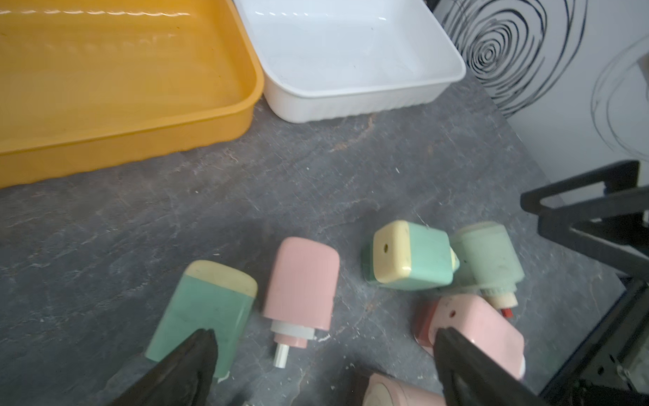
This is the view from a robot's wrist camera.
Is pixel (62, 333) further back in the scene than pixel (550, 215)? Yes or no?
yes
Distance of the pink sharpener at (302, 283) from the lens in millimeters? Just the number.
188
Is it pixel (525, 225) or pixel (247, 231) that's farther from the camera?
pixel (525, 225)
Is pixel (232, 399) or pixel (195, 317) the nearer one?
pixel (195, 317)
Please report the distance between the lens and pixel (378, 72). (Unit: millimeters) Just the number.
437
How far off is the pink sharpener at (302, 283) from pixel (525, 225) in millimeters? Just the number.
423
